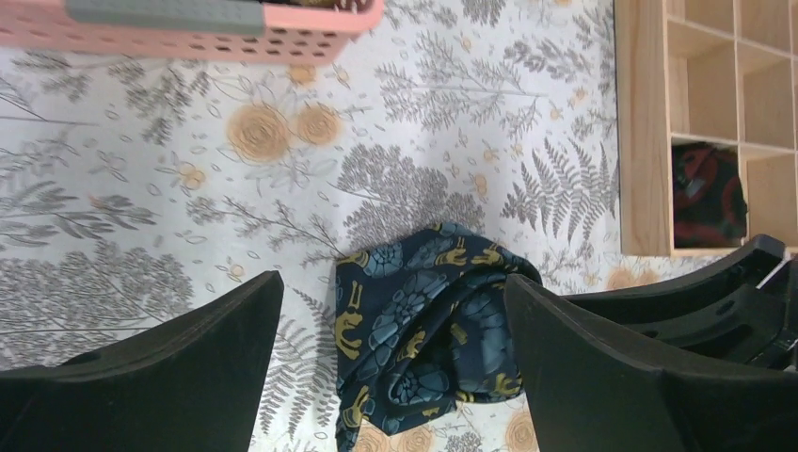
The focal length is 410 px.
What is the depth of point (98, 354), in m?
0.078
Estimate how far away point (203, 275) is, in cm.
25.7
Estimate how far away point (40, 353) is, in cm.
22.3
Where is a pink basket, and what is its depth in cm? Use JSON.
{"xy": [300, 40], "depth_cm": 24.1}
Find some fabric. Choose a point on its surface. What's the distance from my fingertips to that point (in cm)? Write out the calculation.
Where the fingertips would meet: at (395, 281), depth ≈ 14.9 cm
Fabric: at (710, 209), depth ≈ 36.6 cm
Forward = object depth - fingertip depth = 36.6 - 14.9 = 21.7 cm
Right of the fingertips ≈ 28.6 cm
Down from the fingertips ≈ -3.8 cm
Distance = √(forward² + right² + down²) = √(21.7² + 28.6² + (-3.8)²) = 36.1 cm
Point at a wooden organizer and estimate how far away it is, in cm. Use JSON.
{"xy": [708, 51], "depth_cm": 43.2}
